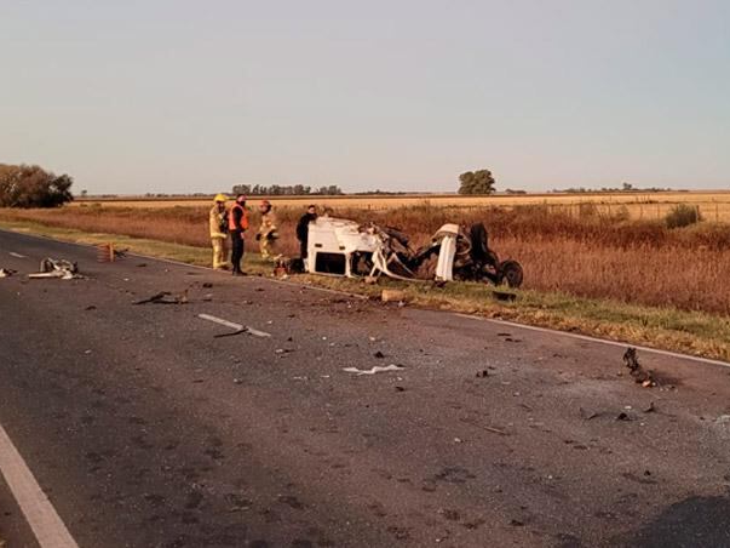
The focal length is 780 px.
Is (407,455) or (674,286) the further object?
(674,286)

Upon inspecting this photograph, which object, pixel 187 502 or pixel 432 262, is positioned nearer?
pixel 187 502

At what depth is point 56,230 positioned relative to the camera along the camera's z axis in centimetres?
4236

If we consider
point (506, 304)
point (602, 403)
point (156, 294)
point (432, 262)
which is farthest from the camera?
point (432, 262)

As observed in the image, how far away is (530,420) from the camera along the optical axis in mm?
6046

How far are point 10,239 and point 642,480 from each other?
1321 inches

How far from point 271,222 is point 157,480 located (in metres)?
18.1

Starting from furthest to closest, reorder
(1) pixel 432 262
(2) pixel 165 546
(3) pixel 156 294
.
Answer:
1. (1) pixel 432 262
2. (3) pixel 156 294
3. (2) pixel 165 546

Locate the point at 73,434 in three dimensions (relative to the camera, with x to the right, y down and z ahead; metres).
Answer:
(-2.19, 1.21, 5.98)

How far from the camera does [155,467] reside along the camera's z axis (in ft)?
17.0

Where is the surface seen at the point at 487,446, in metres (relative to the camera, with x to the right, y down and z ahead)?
(0.86, 1.21, 5.43)

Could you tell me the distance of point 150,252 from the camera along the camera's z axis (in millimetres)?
25793

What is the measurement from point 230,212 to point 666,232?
1629cm

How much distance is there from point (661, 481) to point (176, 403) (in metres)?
4.07

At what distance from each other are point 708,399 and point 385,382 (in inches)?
114

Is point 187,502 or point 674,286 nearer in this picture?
point 187,502

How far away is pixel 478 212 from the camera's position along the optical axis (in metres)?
39.1

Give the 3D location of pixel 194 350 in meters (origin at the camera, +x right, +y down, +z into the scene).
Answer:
(-1.97, 0.89, 9.12)

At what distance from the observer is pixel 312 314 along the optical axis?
11.9 meters

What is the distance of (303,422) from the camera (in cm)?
615

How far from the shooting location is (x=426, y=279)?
1634 centimetres

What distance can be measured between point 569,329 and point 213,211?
1225cm

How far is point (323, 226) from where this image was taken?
17077 millimetres
